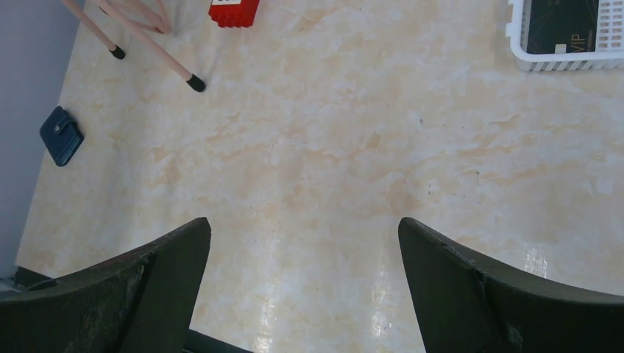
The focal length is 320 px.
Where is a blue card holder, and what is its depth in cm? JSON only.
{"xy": [61, 134], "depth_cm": 60.3}
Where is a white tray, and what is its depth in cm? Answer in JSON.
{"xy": [519, 55], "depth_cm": 30.4}
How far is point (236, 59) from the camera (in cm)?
49.0
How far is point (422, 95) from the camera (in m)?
0.37
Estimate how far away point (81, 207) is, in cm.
56.8
